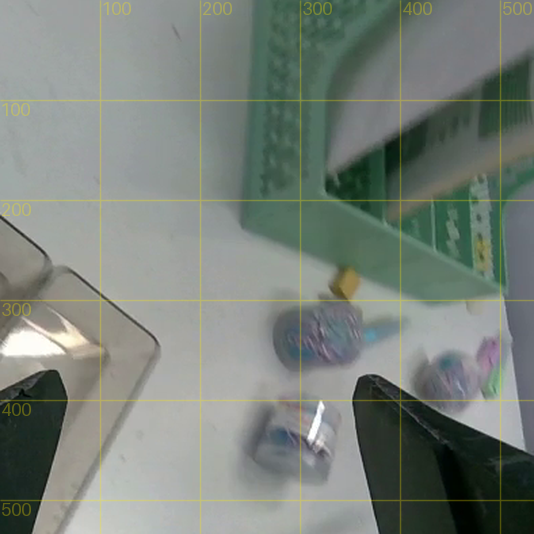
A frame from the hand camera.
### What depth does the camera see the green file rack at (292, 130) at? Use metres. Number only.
0.433

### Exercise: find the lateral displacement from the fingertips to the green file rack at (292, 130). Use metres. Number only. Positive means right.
+0.057

